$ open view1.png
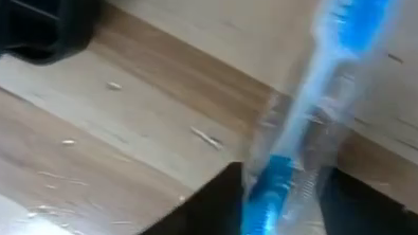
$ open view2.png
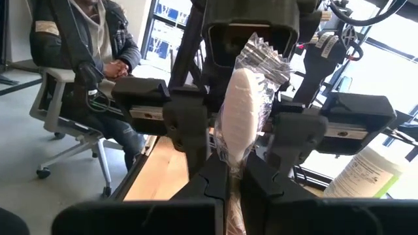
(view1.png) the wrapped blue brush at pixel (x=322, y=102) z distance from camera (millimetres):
89
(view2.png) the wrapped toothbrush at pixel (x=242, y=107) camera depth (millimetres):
89
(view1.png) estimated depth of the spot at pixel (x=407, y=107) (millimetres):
80
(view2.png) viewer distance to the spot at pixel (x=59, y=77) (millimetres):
947
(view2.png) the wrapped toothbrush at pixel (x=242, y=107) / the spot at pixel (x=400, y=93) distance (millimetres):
4540
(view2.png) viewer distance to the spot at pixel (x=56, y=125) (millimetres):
1075
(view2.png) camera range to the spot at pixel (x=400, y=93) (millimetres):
3422
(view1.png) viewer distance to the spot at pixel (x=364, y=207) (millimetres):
72
